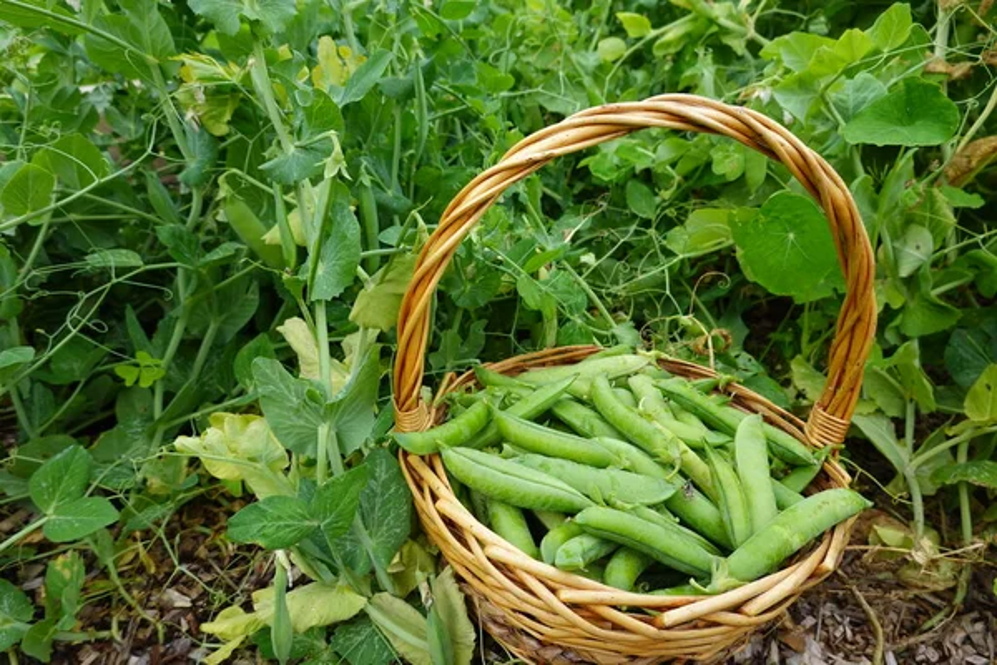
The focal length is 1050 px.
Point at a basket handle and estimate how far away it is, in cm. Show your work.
Location: (623, 125)
Edges: (427, 241), (866, 235)
Size in pixels = √((866 − 427)² + (241 − 235)²) = 439 px
Physical size ≈ 21.3 cm
Distance from the camera = focal length × physical size / size in pixels = 1050 × 21.3 / 439 = 50.9 cm
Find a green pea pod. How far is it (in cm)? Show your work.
Location: (602, 481)
Edges: (517, 461), (672, 494)
Size in pixels = √((672 − 517)² + (494 − 461)²) = 158 px
Physical size ≈ 7.8 cm
Distance from the camera = focal length × physical size / size in pixels = 1050 × 7.8 / 158 = 51.8 cm
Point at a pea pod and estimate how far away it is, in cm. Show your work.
Location: (733, 421)
Edges: (657, 381), (815, 461)
Size in pixels = √((815 − 657)² + (461 − 381)²) = 177 px
Physical size ≈ 9.7 cm
Distance from the camera = focal length × physical size / size in pixels = 1050 × 9.7 / 177 = 57.5 cm
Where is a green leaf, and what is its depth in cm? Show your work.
Location: (906, 117)
Edges: (841, 133), (957, 108)
Size in pixels = √((957 − 841)² + (133 − 108)²) = 119 px
Physical size ≈ 6.9 cm
Distance from the camera = focal length × physical size / size in pixels = 1050 × 6.9 / 119 = 60.9 cm
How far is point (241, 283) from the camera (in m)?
0.704
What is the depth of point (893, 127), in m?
0.612
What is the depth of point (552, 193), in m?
0.786
